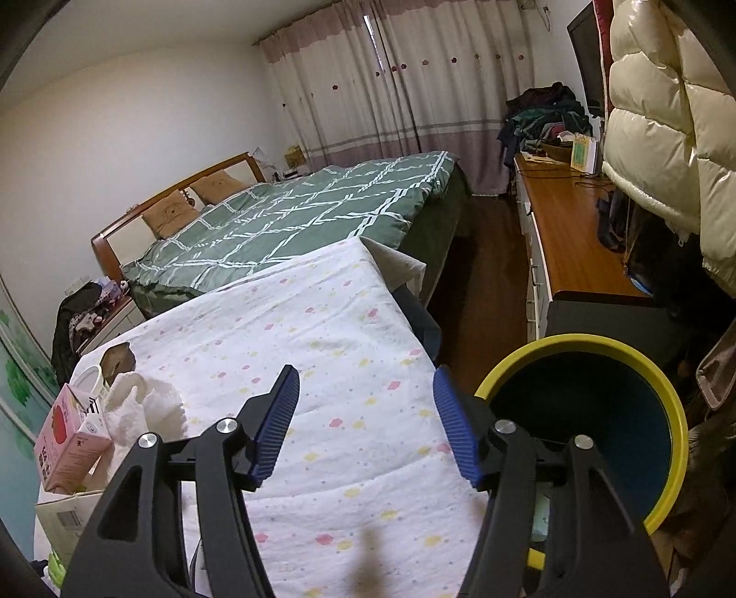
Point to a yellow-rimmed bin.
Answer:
(598, 428)

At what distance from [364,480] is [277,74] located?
3859 mm

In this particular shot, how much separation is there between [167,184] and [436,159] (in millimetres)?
2285

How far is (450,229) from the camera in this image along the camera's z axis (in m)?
1.461

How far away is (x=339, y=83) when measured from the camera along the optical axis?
2397 mm

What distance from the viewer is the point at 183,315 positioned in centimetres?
35.6

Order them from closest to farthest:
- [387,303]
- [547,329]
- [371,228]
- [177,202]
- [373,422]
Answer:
1. [373,422]
2. [387,303]
3. [547,329]
4. [371,228]
5. [177,202]

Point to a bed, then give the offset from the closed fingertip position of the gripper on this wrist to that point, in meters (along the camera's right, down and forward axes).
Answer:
(299,221), offset (-0.310, -0.408, 1.134)

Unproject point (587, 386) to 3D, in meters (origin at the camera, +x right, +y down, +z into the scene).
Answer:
(0.253, 0.097, 0.238)

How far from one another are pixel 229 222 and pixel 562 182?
203.8cm

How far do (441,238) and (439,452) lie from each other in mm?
1273

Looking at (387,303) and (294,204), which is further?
(294,204)

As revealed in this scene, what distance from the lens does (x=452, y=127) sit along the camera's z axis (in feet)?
7.502

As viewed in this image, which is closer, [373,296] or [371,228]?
[373,296]

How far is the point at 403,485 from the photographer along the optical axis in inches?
5.50

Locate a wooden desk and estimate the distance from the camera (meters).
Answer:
[570, 230], 0.638 meters

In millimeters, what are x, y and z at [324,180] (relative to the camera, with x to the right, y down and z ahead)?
(-295, -874, 1909)

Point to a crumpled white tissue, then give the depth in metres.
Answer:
(147, 405), 0.162 metres

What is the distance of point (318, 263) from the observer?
358mm

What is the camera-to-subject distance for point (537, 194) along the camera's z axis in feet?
2.945

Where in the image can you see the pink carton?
[69, 442]

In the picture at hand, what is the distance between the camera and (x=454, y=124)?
2265mm
